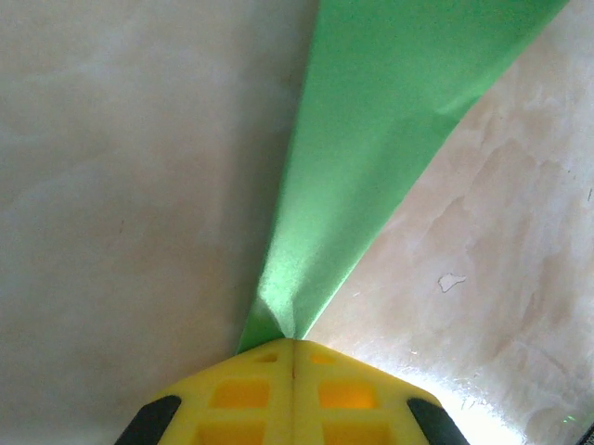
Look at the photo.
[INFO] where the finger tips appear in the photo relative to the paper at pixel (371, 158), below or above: Below
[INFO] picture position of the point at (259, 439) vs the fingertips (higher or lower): Lower
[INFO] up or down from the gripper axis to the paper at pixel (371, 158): Up
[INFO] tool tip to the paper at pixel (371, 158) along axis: 0.024 m
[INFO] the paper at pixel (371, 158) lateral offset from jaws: Right 0.020 m
